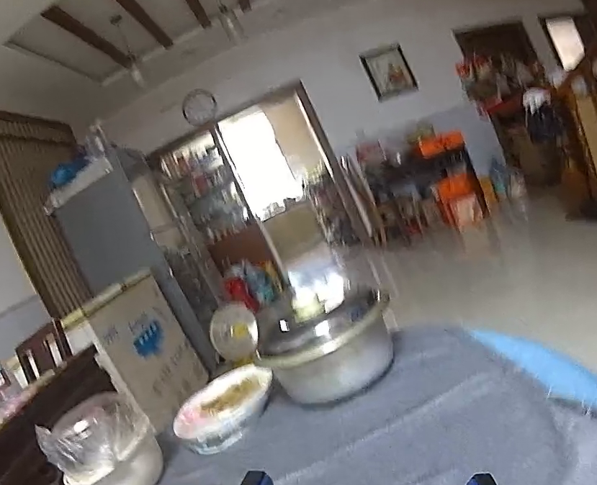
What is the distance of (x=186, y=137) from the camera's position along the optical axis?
15.527ft

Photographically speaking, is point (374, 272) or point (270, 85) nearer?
point (374, 272)

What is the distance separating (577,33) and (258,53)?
3.934 metres

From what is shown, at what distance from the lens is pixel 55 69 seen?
302.8 centimetres

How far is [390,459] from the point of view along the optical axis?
1.360 feet

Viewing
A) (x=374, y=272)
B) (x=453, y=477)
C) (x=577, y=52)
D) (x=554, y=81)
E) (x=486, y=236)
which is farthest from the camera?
(x=577, y=52)

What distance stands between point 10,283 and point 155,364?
106.1cm

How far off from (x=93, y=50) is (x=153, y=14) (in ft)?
1.831

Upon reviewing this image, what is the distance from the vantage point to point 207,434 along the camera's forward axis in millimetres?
621

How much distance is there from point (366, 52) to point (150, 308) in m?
3.658

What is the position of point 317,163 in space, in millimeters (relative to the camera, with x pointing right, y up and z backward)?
(198, 896, -4956)

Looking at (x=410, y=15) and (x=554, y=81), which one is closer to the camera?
(x=554, y=81)

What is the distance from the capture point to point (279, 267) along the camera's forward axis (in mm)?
4884

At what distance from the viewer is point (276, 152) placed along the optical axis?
4.963 m

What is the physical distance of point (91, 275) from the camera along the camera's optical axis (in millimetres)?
3017

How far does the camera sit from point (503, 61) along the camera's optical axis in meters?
4.610

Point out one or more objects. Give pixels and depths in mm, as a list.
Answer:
- lidded metal pot [333, 354]: 563 mm

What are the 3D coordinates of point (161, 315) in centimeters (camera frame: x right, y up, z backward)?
(-84.5, -41.0, -261.3)
